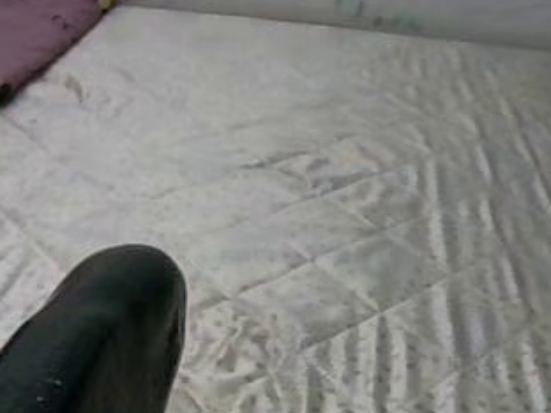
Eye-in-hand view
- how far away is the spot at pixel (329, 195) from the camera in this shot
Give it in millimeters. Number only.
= 798
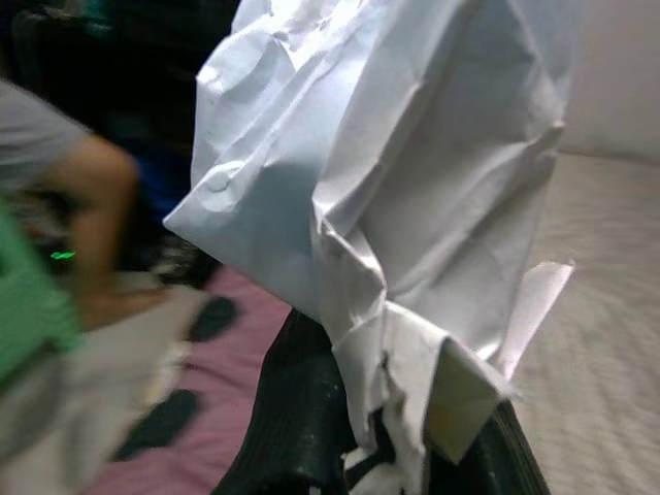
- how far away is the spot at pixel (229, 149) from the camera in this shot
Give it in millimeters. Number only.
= 86
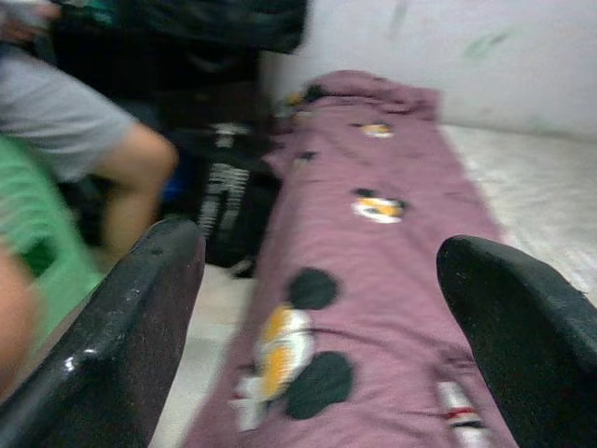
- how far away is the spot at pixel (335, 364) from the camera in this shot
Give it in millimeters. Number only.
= 440
